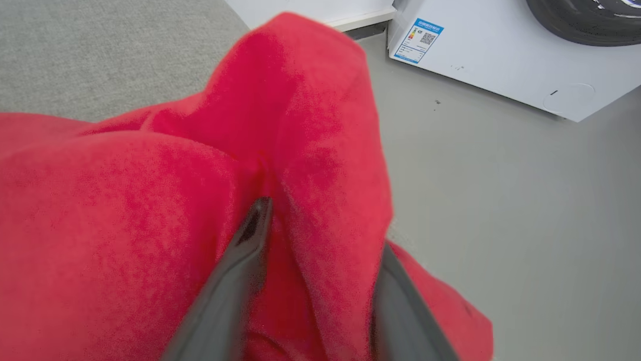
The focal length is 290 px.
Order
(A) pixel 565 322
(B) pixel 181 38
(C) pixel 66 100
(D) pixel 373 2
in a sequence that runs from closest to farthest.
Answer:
(C) pixel 66 100, (B) pixel 181 38, (A) pixel 565 322, (D) pixel 373 2

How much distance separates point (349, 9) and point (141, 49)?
59.4 cm

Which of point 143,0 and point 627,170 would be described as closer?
point 143,0

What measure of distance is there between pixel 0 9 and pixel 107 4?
0.057 m

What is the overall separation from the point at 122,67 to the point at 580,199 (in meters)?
0.900

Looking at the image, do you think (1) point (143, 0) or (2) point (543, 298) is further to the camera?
(2) point (543, 298)

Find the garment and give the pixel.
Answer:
(75,244)

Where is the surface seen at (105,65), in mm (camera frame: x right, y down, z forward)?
(-115, -62, 148)

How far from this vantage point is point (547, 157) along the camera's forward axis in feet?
2.396

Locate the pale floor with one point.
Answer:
[545, 216]

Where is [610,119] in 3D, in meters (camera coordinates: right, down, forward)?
(0.829, -0.175, 0.843)

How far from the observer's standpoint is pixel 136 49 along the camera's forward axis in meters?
0.161

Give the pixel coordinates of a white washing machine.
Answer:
(494, 49)

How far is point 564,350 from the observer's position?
1.659 ft

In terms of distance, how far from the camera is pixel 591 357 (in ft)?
1.673

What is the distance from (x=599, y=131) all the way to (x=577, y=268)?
0.456m

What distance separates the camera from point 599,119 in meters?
0.835

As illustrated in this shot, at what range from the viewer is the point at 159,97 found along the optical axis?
0.483 feet

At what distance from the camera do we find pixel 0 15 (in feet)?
0.478

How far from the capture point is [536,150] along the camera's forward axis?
0.724 meters
